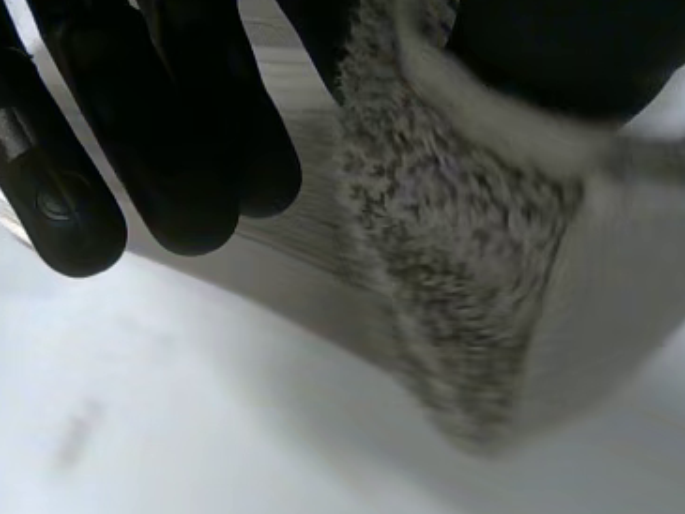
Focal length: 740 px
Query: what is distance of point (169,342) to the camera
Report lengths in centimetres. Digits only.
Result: 26.3
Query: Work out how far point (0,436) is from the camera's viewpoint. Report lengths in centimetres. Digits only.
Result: 28.9
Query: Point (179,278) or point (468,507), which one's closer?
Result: point (468,507)
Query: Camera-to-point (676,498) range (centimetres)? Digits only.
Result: 17.3
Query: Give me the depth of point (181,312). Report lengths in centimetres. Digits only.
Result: 26.5
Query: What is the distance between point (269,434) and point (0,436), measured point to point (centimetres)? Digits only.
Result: 13.3
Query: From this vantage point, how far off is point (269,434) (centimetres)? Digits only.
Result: 22.9
